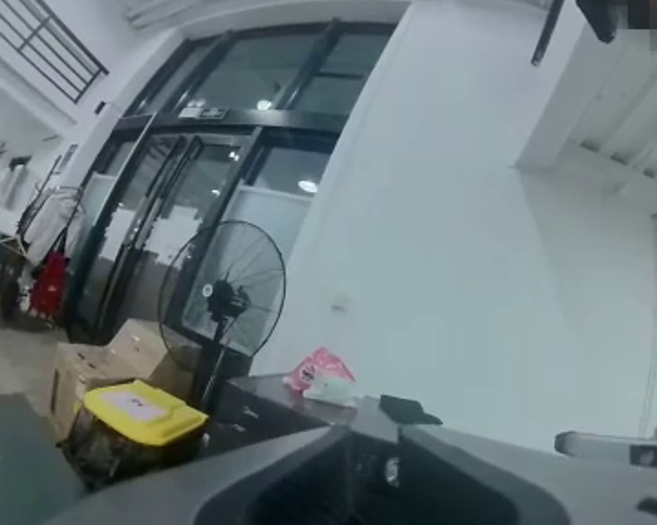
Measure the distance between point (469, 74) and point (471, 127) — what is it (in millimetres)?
631

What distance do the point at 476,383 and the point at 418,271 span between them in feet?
2.25

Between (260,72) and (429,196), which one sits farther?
(260,72)

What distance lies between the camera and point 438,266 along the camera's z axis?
4.767ft

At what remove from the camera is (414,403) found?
946mm

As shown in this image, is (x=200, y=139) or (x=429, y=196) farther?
(x=200, y=139)

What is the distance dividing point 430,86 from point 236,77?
8.508 feet

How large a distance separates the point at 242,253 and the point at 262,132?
1.20 meters

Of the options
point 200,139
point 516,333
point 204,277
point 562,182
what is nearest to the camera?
point 516,333

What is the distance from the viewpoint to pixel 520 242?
1.38 meters

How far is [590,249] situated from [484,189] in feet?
2.55

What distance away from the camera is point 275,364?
1.50 m

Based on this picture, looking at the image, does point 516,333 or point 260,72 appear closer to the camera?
point 516,333

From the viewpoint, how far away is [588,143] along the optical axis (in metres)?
1.31

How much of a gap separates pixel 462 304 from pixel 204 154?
9.163ft

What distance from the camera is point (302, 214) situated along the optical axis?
86.14 inches

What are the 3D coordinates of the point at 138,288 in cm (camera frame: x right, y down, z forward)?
(-178.8, 20.0, 239.6)

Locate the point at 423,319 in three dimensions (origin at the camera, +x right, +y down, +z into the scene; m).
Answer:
(0.503, 0.299, 1.383)

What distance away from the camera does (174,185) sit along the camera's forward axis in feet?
8.84

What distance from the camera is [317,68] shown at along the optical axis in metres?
3.00

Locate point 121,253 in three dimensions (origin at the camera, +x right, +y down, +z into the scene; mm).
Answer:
(-2082, -134, 2540)

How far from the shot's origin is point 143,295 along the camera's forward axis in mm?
2352

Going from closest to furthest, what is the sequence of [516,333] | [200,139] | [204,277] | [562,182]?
[516,333] → [562,182] → [204,277] → [200,139]
